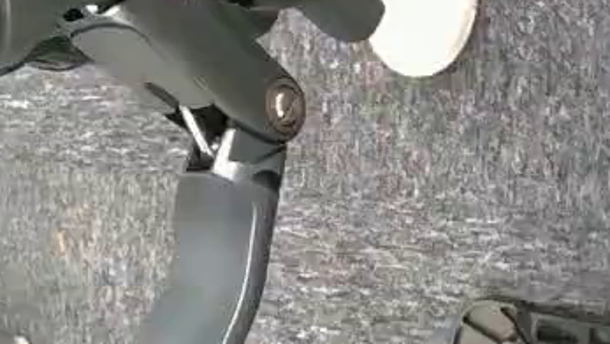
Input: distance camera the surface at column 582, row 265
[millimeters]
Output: 561 millimetres
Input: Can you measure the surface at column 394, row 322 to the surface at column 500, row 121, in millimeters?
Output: 193 millimetres
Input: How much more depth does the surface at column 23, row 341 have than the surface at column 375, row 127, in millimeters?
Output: 300 millimetres
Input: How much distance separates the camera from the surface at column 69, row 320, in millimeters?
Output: 882 millimetres
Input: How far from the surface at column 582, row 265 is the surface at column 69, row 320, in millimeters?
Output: 592 millimetres
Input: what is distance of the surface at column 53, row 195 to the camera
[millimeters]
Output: 854 millimetres
